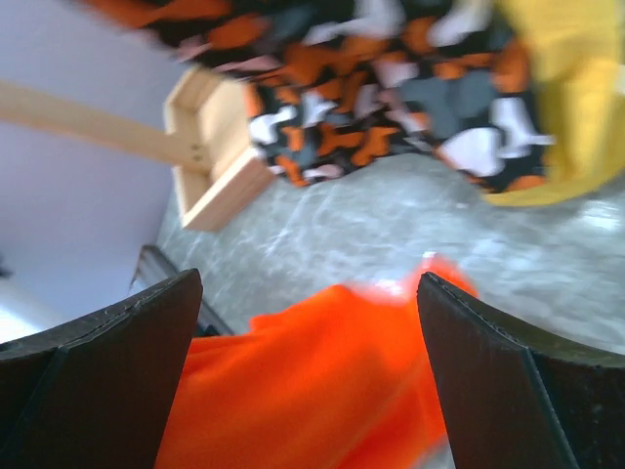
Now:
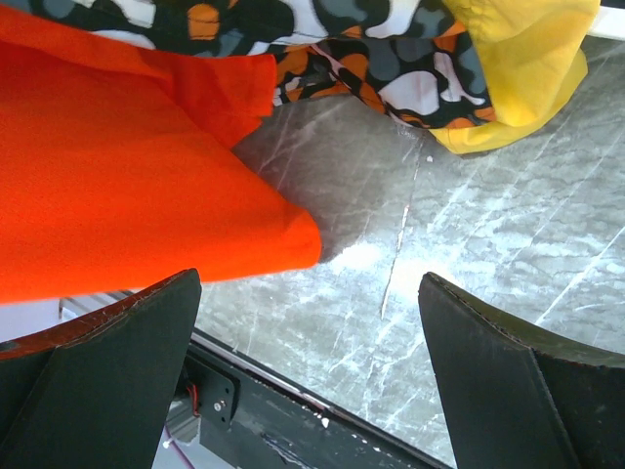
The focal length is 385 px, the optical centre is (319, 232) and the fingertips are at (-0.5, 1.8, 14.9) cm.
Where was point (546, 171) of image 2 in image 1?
[579, 239]
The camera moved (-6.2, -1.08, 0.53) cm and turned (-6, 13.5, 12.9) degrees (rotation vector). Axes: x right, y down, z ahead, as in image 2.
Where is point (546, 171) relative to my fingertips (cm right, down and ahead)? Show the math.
In image 1: (579, 239)
Lens distortion: small
Corrected for the turn = (579, 239) rotated by (6, -13.5, -12.9) degrees = (457, 158)
Shift in x = 457 - 546 = -89 px
Pixels from centre = 457 - 319 = 138 px
Depth = (focal length × move right - pixels from centre × move ahead) / shift = (385 × (-6.2) - 138 × 0.53) / (-89) = (-2387 - 73.14) / (-89) = -2460.14 / (-89) = 27.6 cm
Right of the camera = (x - centre x) × depth / focal length = (546 - 319) × 27.6 / 385 = 16.3 cm
Down from the camera = (y - centre y) × depth / focal length = (171 - 232) × 27.6 / 385 = -4.4 cm
From the fingertips = (right, down, depth) - fingertips = (16.3, -4.4, 27.6) - (-0.5, 1.8, 14.9) = (16.8, -6.2, 12.7) cm
Between the fingers? no
